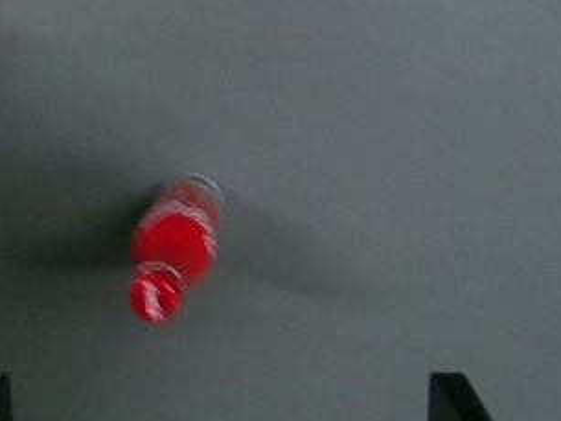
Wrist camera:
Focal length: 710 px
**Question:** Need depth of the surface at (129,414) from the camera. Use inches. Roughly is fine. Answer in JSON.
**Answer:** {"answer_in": 25}

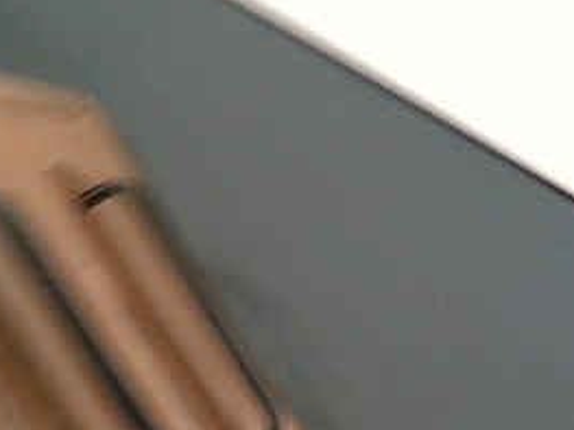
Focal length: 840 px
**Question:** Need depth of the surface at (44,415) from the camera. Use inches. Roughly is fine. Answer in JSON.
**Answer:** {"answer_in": 12}

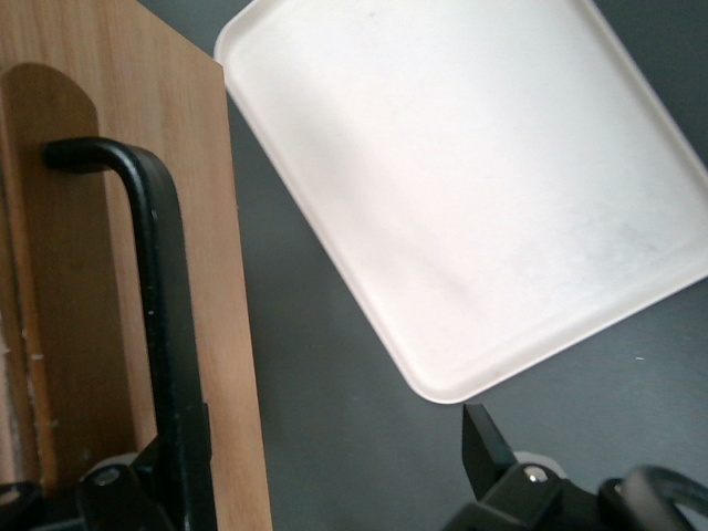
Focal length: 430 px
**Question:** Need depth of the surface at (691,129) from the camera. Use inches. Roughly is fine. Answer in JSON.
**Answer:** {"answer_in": 12}

